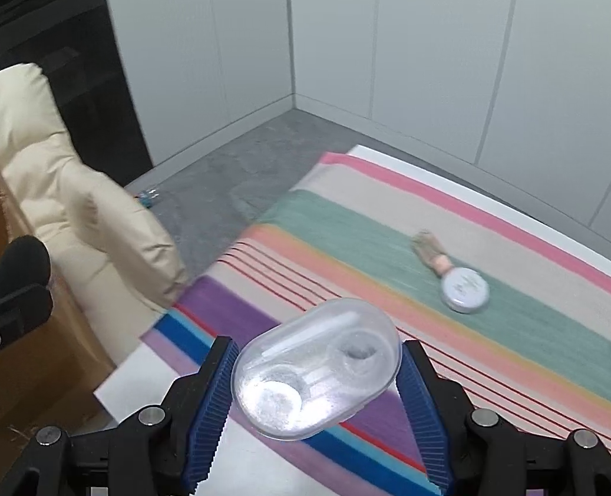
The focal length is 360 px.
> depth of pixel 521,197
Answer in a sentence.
In this image, the depth of pixel 521,197 is roughly 110.7 centimetres.
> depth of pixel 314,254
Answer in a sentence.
In this image, the depth of pixel 314,254 is roughly 44.4 centimetres.
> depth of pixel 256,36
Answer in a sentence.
In this image, the depth of pixel 256,36 is roughly 126.6 centimetres.
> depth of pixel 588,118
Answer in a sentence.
In this image, the depth of pixel 588,118 is roughly 77.2 centimetres.
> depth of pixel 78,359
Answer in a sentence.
In this image, the depth of pixel 78,359 is roughly 29.3 centimetres.
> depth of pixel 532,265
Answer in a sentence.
In this image, the depth of pixel 532,265 is roughly 41.6 centimetres.
